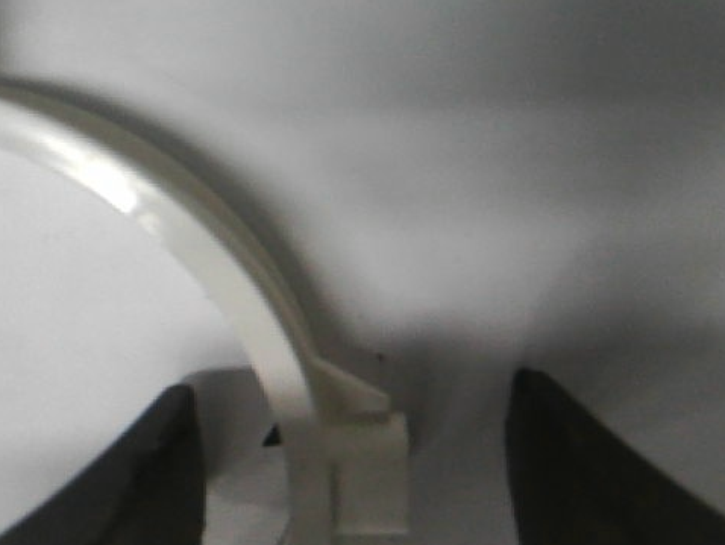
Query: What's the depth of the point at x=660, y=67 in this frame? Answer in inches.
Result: 4.5 inches.
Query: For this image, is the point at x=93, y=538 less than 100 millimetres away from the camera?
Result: Yes.
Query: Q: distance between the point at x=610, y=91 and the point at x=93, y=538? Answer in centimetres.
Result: 9.4 centimetres.
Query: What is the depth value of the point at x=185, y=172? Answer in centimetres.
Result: 11.2 centimetres.
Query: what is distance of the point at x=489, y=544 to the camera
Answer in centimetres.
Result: 13.1 centimetres.
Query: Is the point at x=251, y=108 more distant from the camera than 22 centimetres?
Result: No.
